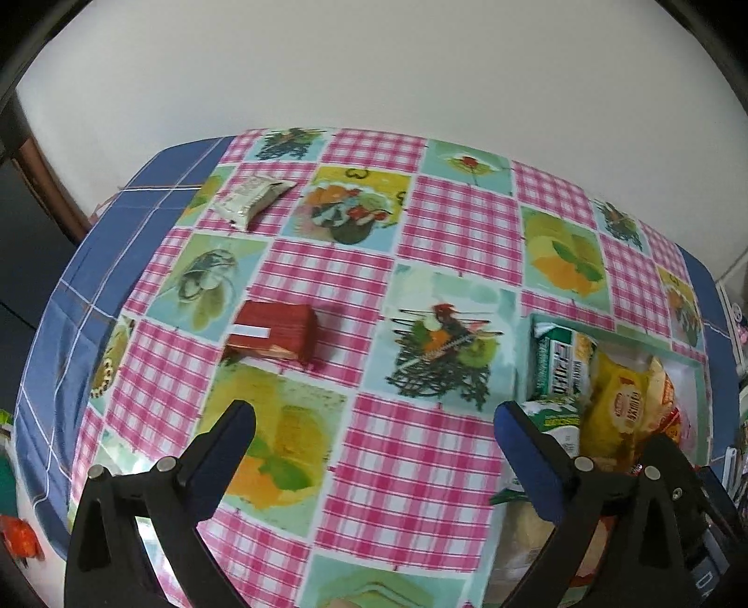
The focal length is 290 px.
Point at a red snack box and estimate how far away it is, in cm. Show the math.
Location: (274, 330)
Endpoints: (267, 357), (278, 302)
Size in pixels = sqrt((278 - 267)**2 + (357 - 302)**2) = 56 px
Real size ~ 4.3 cm
Distance from the camera = focal length * real size / size in pixels = 290 * 4.3 / 56 = 22.3 cm
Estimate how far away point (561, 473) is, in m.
0.061
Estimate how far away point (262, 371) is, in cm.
21.8
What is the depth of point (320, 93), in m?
0.311
